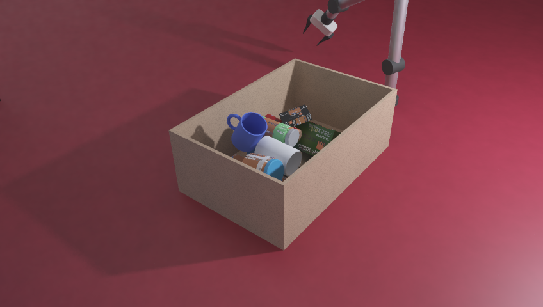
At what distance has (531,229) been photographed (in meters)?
1.26

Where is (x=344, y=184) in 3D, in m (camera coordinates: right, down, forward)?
(0.218, 0.093, 1.391)

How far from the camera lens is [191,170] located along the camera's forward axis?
131.6 cm

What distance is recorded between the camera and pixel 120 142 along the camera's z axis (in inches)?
64.59

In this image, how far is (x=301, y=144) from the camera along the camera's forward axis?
151.6 cm

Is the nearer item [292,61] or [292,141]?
[292,141]

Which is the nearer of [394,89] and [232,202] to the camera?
[232,202]

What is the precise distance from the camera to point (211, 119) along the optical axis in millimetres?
1405

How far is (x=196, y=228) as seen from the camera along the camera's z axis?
50.56 inches

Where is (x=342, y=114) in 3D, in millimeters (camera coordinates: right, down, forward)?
(251, -137, 1643)

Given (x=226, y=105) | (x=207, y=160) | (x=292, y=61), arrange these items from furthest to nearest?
(x=292, y=61)
(x=226, y=105)
(x=207, y=160)

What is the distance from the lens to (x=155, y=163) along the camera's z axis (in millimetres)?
1535

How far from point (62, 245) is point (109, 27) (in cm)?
167.0

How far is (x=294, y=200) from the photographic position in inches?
45.74

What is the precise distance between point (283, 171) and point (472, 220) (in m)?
0.55

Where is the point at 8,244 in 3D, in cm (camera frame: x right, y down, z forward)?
(-70.7, 24.4, 124.7)

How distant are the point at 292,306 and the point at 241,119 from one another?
52.4 cm

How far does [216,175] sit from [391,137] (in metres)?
0.70

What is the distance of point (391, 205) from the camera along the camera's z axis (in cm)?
135.0

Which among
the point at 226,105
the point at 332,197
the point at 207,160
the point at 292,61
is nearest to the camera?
the point at 207,160

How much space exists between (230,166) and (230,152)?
35.9 cm

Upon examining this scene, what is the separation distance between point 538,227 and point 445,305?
41.2 cm
